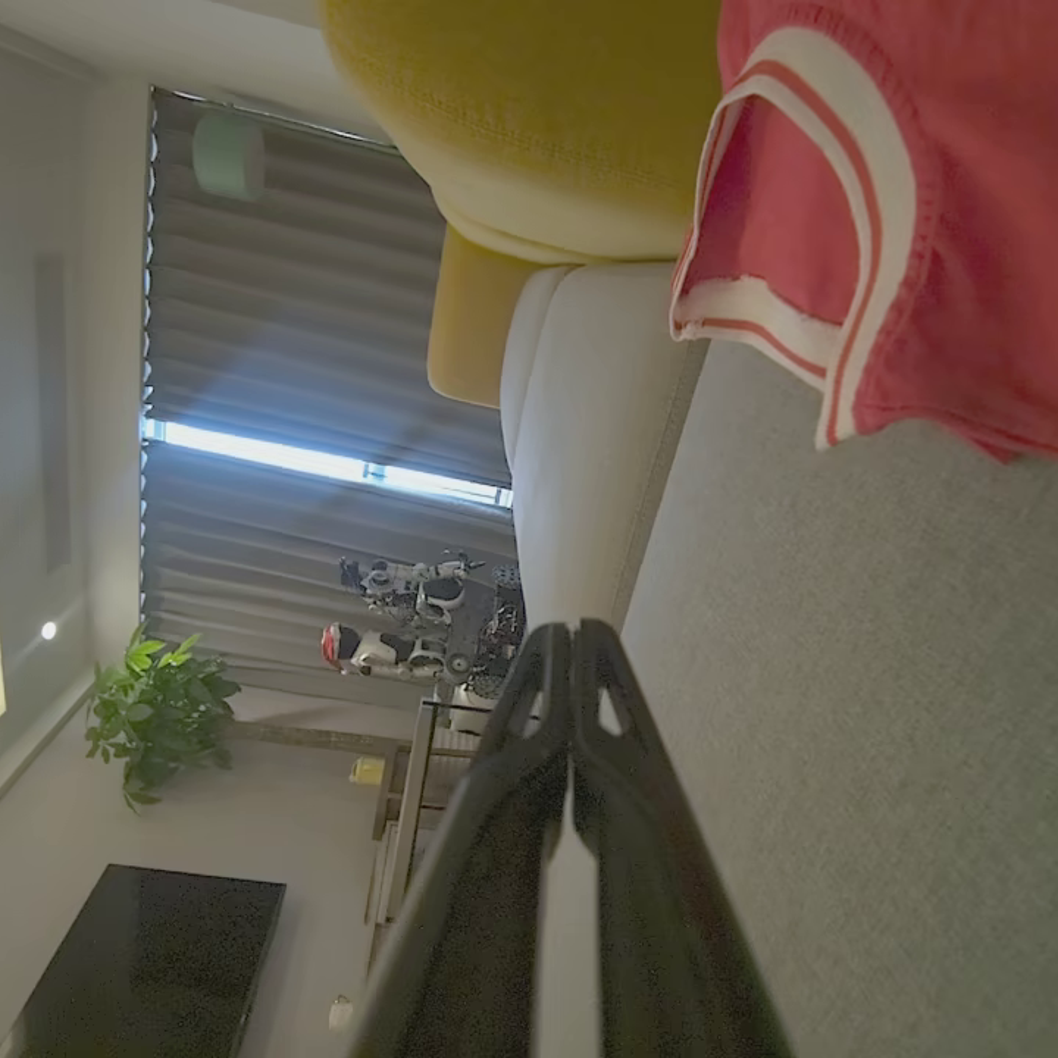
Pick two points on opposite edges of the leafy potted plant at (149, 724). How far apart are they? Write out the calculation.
True size ≈ 69.8 cm
Edges: (106, 760), (224, 663)
Size in pixels = √((224 − 106)² + (760 − 663)²) = 153 px
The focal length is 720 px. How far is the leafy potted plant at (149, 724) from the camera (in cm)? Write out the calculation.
Distance = focal length × true size ÷ size in pixels = 720 × 69.8 ÷ 153 = 328.5 cm
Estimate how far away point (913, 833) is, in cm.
18.7
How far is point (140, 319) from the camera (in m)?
3.402
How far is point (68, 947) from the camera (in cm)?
258.4
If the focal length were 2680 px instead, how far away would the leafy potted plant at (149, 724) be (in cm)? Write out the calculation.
Distance = focal length × true size ÷ size in pixels = 2680 × 69.8 ÷ 153 = 1222.6 cm
